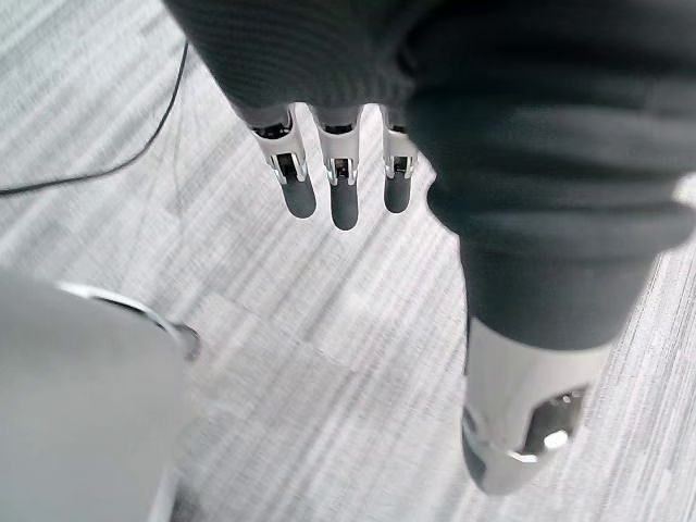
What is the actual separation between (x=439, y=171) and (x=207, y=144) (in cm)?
56.3

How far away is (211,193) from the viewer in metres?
0.510

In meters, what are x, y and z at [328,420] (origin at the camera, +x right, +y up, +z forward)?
(-0.045, -0.234, 0.504)

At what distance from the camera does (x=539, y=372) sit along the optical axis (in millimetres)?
63

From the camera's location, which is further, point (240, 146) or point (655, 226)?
point (240, 146)

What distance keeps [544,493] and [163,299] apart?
755mm

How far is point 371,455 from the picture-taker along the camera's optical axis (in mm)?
516

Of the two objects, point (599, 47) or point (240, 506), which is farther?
point (240, 506)

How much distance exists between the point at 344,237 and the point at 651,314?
81.1cm

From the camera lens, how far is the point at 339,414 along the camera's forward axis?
51.0 cm

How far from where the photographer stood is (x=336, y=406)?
511 mm

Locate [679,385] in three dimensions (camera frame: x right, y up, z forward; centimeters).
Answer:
(81.3, -29.6, 81.6)

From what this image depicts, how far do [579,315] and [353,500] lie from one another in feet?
1.864

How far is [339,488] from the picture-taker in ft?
1.621

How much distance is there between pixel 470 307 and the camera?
0.063 metres

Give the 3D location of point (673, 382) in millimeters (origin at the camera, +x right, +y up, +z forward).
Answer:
(792, -285, 809)

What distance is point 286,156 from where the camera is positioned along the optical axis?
141 millimetres

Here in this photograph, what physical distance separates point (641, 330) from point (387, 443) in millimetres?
697

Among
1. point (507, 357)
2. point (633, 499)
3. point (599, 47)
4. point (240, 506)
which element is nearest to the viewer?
point (599, 47)

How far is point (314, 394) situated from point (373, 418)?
4.17 inches

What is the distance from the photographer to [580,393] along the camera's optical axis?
7.1 centimetres

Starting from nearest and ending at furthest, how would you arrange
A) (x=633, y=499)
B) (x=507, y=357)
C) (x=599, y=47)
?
(x=599, y=47), (x=507, y=357), (x=633, y=499)
